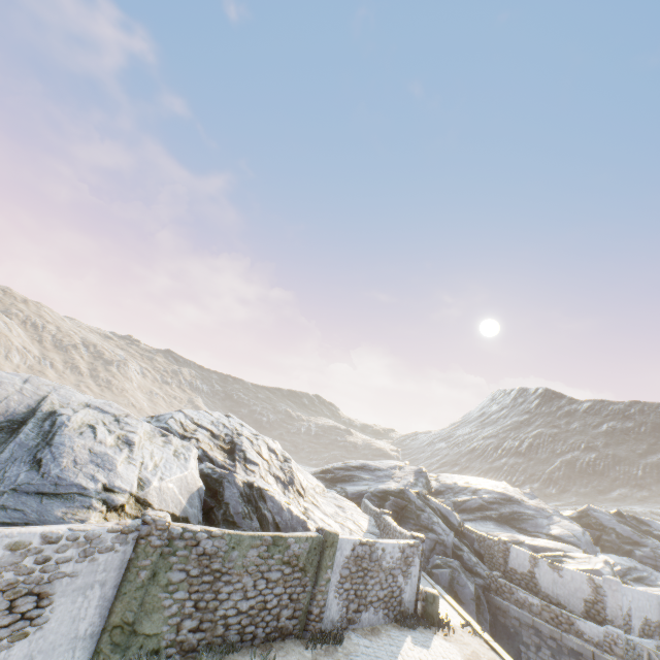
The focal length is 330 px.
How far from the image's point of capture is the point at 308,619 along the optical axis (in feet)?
36.8

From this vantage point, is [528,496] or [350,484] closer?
[350,484]

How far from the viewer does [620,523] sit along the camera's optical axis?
34.4m

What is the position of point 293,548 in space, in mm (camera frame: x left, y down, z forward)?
(1250, 7446, 11266)

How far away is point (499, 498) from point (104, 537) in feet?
118

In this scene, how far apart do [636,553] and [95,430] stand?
4470 centimetres

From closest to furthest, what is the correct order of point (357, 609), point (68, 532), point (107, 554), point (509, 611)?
point (68, 532)
point (107, 554)
point (357, 609)
point (509, 611)

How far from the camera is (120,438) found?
11.8 meters

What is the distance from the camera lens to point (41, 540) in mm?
7035

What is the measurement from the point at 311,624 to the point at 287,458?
39.8ft

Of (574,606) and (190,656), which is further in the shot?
(574,606)

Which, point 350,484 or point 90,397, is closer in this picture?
point 90,397

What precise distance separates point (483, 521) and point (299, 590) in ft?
84.8

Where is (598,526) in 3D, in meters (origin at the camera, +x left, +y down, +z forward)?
(-28.14, 20.58, 34.56)

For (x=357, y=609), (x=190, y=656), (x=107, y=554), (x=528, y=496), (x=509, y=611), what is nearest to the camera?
(x=107, y=554)

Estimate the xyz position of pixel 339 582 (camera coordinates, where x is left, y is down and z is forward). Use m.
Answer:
(-0.37, 9.41, 12.31)

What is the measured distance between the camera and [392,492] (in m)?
26.7

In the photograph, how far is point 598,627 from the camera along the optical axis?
16.6 metres

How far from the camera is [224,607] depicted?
9.62 meters

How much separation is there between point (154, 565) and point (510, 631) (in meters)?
21.9

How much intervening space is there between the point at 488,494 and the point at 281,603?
30527mm

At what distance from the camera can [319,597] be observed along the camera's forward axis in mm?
11508

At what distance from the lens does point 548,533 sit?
97.0 ft
